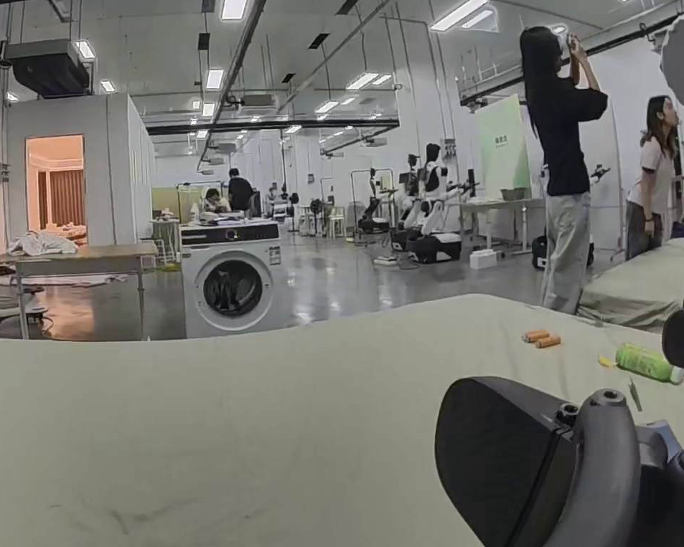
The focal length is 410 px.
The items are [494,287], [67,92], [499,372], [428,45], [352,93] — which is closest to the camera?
[499,372]

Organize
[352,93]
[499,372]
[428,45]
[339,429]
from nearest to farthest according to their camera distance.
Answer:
[339,429] < [499,372] < [428,45] < [352,93]

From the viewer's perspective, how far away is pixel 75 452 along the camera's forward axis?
55.3 cm

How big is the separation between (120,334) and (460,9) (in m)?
5.970

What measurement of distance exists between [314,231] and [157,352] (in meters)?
8.063

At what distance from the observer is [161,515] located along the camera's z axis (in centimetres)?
46.5

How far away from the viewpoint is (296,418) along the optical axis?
76.6cm

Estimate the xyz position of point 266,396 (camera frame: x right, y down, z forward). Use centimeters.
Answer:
(-14.7, 26.8, 85.3)

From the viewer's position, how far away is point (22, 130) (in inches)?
207.81

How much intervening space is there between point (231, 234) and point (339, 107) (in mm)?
7559

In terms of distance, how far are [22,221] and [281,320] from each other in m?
6.128

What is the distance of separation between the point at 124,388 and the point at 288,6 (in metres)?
9.067

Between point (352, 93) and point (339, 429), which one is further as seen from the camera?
point (352, 93)

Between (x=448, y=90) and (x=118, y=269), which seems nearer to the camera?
(x=118, y=269)

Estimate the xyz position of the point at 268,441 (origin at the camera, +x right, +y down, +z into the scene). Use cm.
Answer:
(-11.1, 30.0, 68.3)

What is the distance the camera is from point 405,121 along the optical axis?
7764 mm

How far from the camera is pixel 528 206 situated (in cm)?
530.7

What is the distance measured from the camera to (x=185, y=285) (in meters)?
2.243

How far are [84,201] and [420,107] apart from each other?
6503 mm

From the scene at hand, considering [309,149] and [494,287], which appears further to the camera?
[309,149]

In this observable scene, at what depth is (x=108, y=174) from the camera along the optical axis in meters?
6.084

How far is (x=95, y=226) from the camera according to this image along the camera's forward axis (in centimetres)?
615.0

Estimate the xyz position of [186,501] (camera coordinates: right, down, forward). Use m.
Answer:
(-0.189, 0.336, 0.503)
